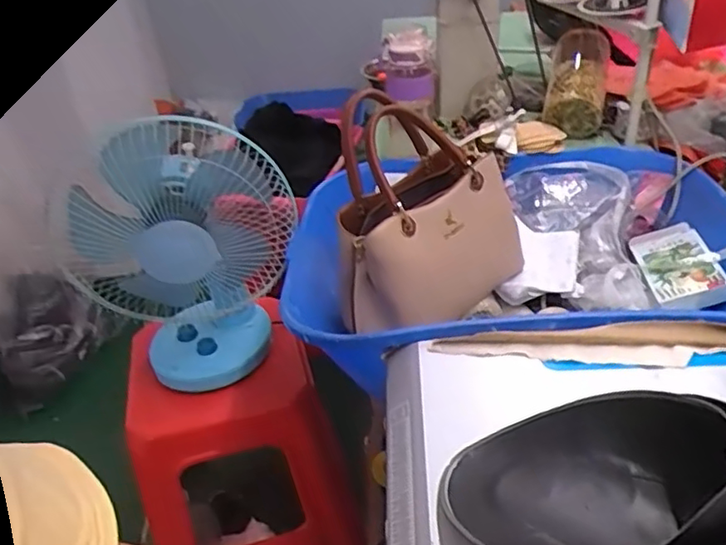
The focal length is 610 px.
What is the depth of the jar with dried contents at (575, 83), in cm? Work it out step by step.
Opposite edges: (586, 28), (569, 137)
Actual span ≈ 19.4 cm
Span in pixels = √((586 − 569)² + (137 − 28)²) = 110 px
Distance = focal length × actual span / span in pixels = 610 × 19.4 / 110 = 107.6 cm
